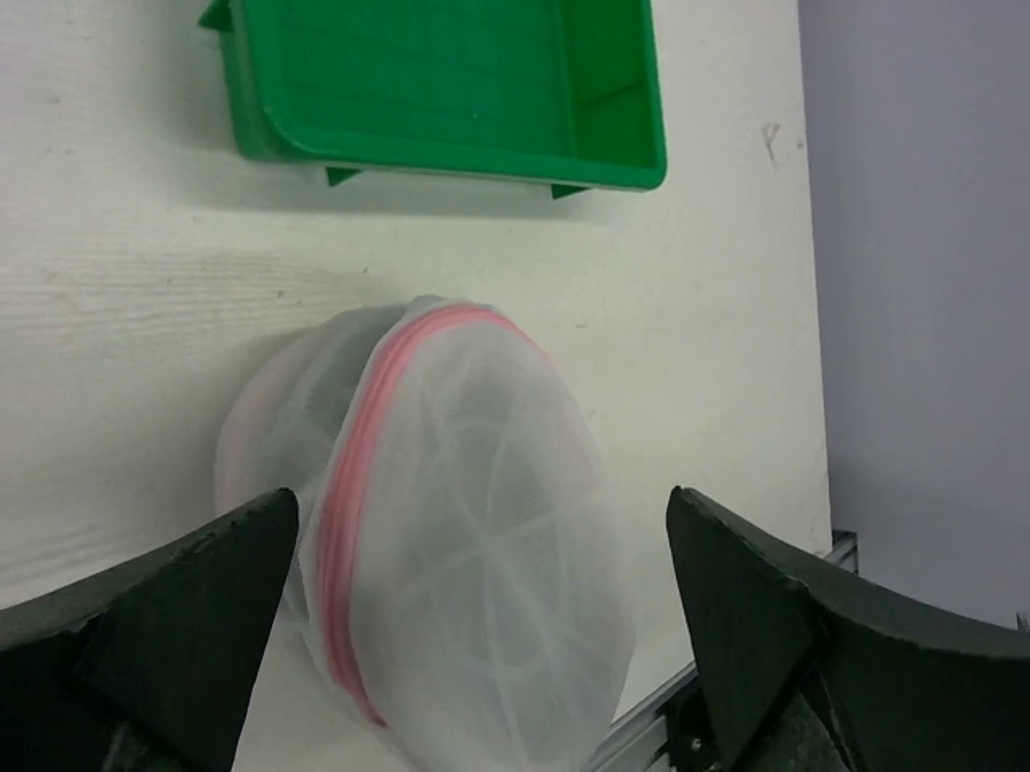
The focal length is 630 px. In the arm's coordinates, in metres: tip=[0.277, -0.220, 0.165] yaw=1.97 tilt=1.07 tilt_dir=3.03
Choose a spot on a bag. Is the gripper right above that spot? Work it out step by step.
Bag: at (456, 599)
Going straight down, the gripper lands at: (386, 478)
Offset right in the picture ≈ 0.021 m
Offset up in the picture ≈ -0.038 m
Picture right, in the arm's axes = (cos(yaw), sin(yaw)) = (cos(1.97), sin(1.97)) = (-0.389, 0.921)
Picture up, in the arm's axes = (-sin(yaw), cos(yaw)) = (-0.921, -0.389)
Move = offset right * picture right + offset up * picture up = 0.021 * (-0.389, 0.921) + (-0.038) * (-0.921, -0.389) = (0.027, 0.034) m
Goal = tip + move = (0.277, -0.220) + (0.027, 0.034) = (0.304, -0.186) m
Length of the move = sqrt(0.027^2 + 0.034^2) = 0.043 m
Lined up (within 0.02 m)? 0.043 >= 0.02, so no
